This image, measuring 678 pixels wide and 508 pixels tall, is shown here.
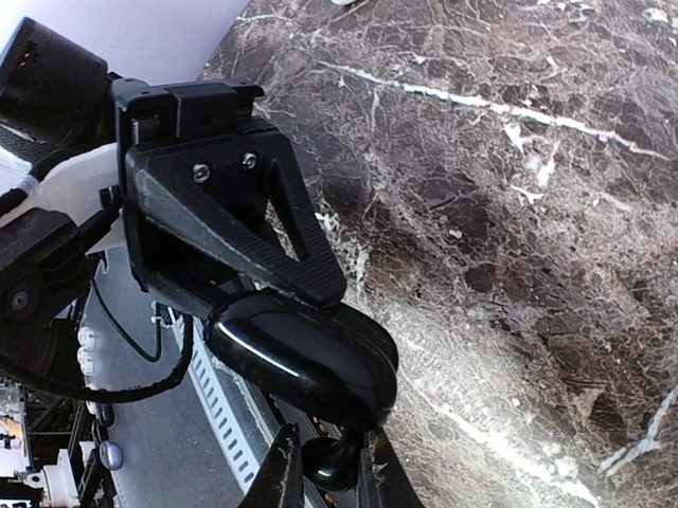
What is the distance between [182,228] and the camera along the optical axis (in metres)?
0.114

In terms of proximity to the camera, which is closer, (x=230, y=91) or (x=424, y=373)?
(x=230, y=91)

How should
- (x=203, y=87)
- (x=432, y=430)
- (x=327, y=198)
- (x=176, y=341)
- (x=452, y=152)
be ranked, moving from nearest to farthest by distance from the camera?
1. (x=203, y=87)
2. (x=432, y=430)
3. (x=452, y=152)
4. (x=327, y=198)
5. (x=176, y=341)

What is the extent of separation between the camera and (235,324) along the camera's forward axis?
0.084 m

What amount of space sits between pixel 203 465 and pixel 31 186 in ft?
0.988

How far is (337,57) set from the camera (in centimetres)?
28.3

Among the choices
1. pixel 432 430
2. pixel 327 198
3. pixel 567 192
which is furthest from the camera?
pixel 327 198

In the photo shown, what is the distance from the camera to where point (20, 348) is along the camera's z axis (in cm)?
9.5

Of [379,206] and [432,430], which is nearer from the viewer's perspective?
[432,430]

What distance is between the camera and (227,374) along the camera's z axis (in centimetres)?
29.4

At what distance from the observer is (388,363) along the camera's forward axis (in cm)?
8.7

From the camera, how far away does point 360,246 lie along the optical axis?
9.19 inches

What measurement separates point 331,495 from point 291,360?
0.179 metres

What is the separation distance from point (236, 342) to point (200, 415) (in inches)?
11.10

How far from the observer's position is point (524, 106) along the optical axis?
17.5cm

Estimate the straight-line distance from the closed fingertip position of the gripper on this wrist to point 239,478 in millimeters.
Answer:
231

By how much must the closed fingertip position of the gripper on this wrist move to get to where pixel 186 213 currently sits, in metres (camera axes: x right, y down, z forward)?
(-0.046, -0.065, 0.016)

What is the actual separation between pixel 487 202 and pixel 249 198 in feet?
0.411

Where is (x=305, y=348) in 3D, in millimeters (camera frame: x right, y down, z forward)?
(-5, 22, 82)

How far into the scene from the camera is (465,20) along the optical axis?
0.679 feet

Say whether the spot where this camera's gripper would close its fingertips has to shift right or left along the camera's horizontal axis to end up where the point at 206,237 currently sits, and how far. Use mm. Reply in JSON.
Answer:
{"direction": "left", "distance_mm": 40}

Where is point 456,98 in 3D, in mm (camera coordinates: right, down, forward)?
(80, -98, 205)

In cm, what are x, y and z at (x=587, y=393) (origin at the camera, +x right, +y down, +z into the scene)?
(12.1, 6.5, 13.2)

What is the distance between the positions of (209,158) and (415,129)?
0.147 m

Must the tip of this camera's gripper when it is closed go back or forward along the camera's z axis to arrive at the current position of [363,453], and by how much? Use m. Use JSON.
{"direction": "back", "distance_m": 0.017}

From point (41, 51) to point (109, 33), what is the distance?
15.69 inches
